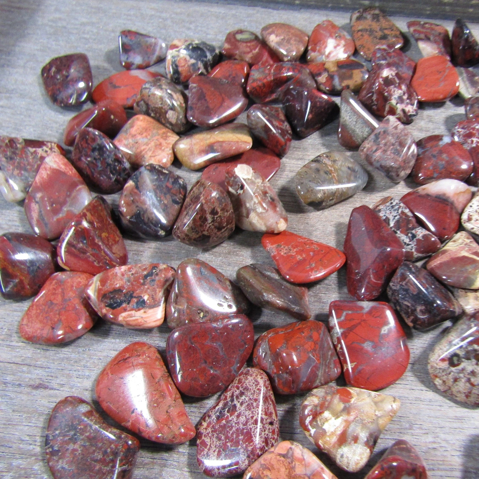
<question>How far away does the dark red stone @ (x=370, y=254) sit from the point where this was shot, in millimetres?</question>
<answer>168 millimetres</answer>
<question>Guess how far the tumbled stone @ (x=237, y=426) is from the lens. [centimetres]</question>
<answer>15.2 centimetres</answer>
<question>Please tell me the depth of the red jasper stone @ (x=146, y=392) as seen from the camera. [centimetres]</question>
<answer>15.9 centimetres</answer>
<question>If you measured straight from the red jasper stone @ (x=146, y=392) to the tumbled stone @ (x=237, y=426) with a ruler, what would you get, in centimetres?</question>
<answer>2.4 centimetres</answer>
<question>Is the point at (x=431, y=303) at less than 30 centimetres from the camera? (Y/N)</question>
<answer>Y</answer>
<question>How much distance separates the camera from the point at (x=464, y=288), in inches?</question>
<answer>6.6 inches</answer>
